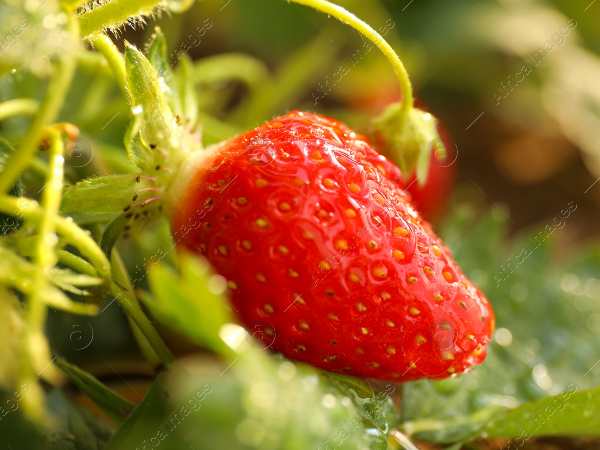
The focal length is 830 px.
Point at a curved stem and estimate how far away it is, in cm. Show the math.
Position in the image: (43, 263)
Edges: (26, 381), (59, 132)
Size in pixels = √((59 - 26)² + (381 - 132)²) = 251 px
Real size ≈ 2.5 cm
Distance = focal length × real size / size in pixels = 830 × 2.5 / 251 = 8.3 cm
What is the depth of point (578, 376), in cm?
13.5
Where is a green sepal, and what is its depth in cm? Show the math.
Position in the image: (150, 101)
Edges: (127, 42), (168, 150)
Size in pixels = √((168 - 127)² + (150 - 42)²) = 116 px
Real size ≈ 1.4 cm
Distance = focal length × real size / size in pixels = 830 × 1.4 / 116 = 10.0 cm
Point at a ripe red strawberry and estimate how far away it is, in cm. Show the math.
Position in the image: (330, 251)
Edges: (202, 155), (479, 362)
Size in pixels = √((479 - 202)² + (362 - 155)²) = 346 px
Real size ≈ 4.1 cm
Distance = focal length × real size / size in pixels = 830 × 4.1 / 346 = 9.8 cm
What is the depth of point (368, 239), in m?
0.098
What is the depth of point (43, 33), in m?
0.083
